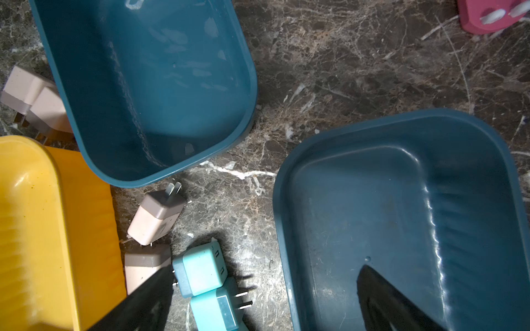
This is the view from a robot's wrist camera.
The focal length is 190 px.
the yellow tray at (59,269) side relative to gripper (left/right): left
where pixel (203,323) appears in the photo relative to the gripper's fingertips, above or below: below
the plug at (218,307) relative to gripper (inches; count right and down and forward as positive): [-1.8, 4.5, 1.8]
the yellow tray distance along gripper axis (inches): 3.8
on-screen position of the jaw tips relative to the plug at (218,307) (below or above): above
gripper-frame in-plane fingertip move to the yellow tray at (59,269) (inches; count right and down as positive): [-10.4, 5.1]
